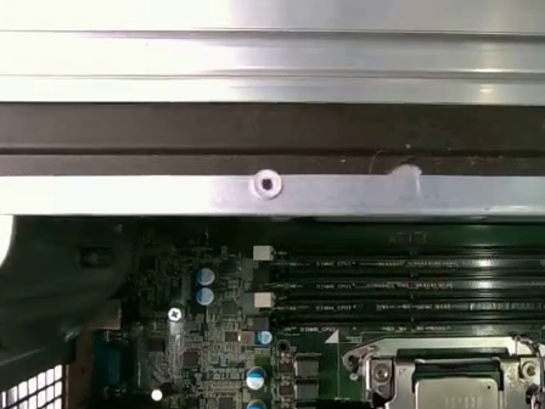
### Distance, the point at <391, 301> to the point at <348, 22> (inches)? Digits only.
6

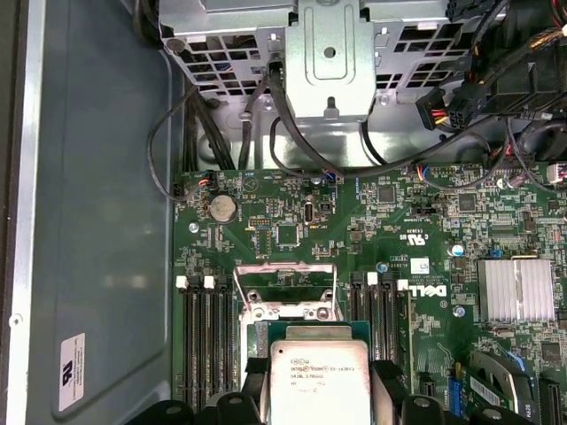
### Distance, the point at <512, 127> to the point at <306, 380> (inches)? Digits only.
9

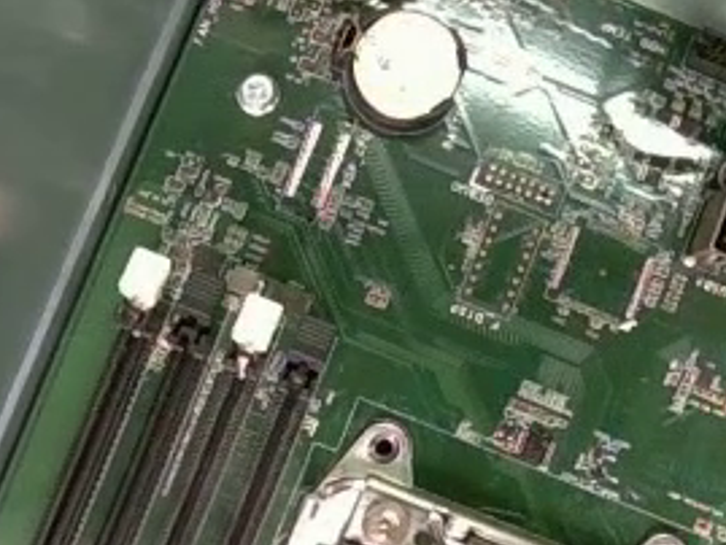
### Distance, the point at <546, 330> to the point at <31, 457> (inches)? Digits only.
4

